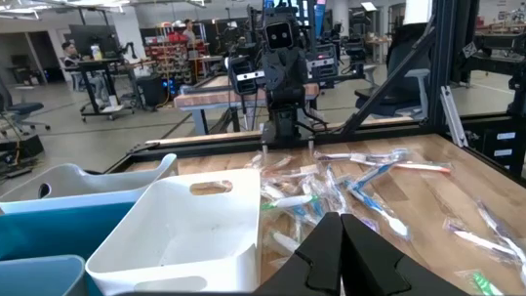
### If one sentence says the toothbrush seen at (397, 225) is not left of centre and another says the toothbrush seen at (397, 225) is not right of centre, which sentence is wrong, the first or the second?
the second

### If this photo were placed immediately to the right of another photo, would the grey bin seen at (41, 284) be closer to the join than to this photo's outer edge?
yes

